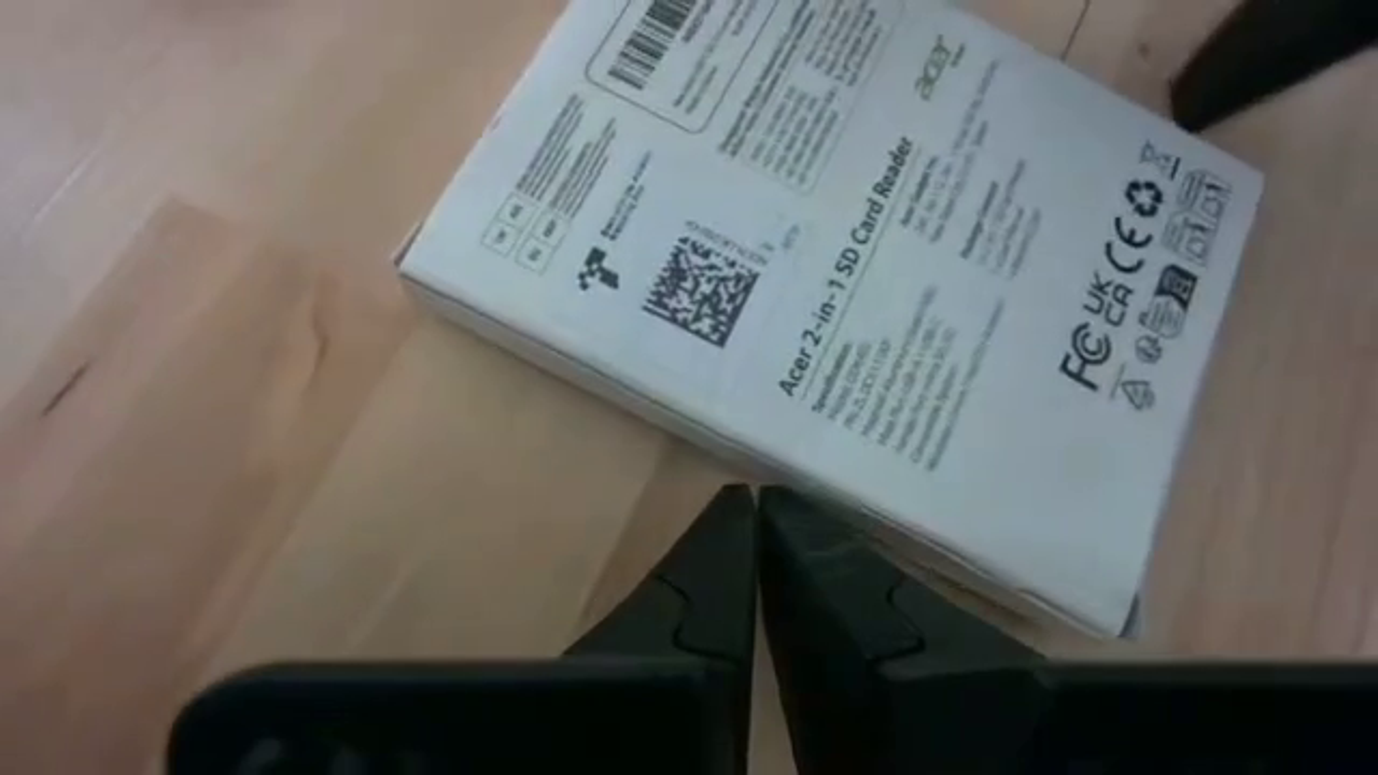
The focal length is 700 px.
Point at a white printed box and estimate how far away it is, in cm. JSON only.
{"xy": [806, 216], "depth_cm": 10.0}
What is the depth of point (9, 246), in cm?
10.4
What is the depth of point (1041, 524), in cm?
9.6
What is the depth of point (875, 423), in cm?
9.5
